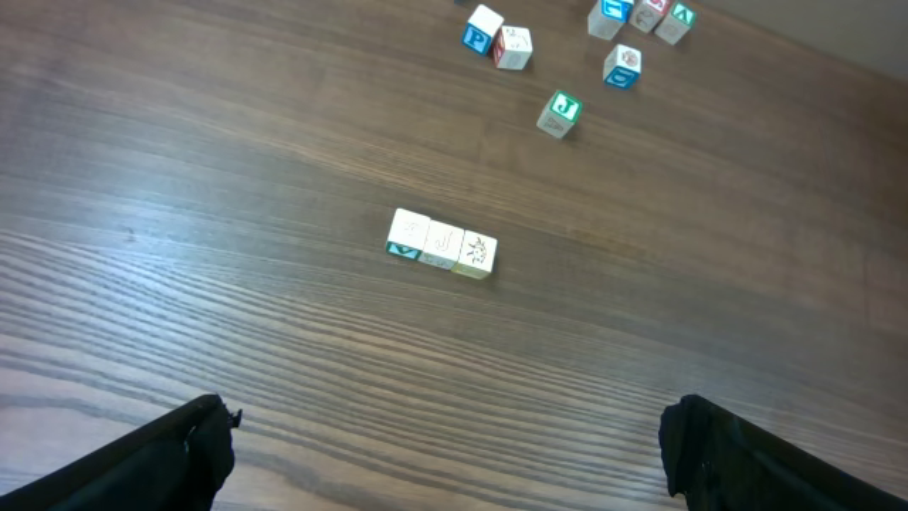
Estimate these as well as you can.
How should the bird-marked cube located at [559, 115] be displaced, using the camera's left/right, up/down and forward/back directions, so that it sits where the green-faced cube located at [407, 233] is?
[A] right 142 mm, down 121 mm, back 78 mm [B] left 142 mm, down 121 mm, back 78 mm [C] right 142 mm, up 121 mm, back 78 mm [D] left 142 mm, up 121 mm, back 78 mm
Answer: [B]
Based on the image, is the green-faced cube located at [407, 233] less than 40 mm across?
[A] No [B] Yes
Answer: [B]
